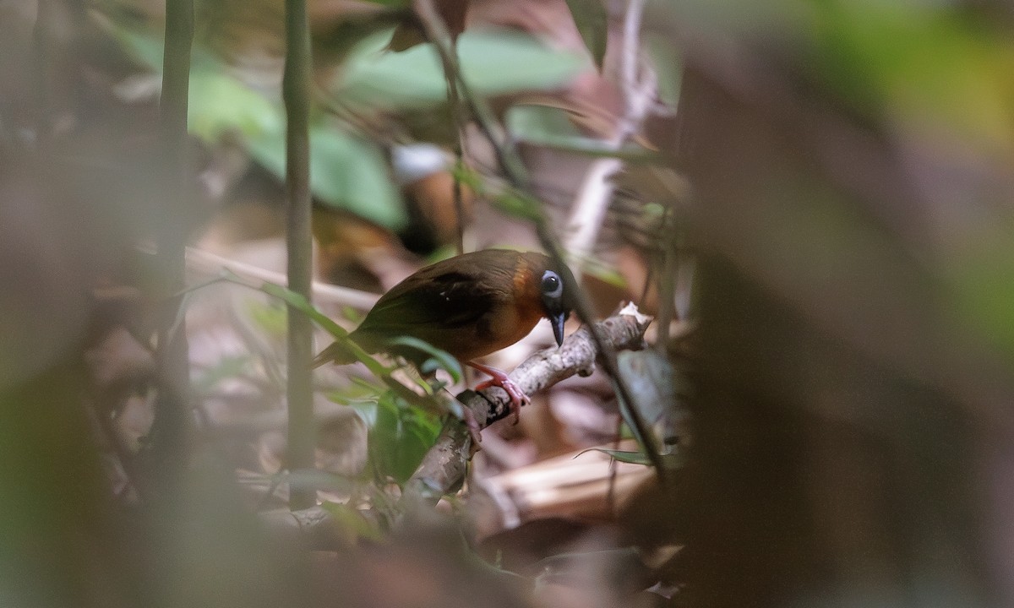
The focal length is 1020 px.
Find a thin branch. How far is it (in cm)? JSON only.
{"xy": [483, 411], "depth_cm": 47.1}
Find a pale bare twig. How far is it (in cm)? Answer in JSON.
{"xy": [275, 278], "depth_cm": 54.1}
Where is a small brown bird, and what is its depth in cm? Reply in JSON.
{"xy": [467, 310], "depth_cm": 46.0}
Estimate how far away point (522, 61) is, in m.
0.67
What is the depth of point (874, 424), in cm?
25.2
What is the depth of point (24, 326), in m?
0.24
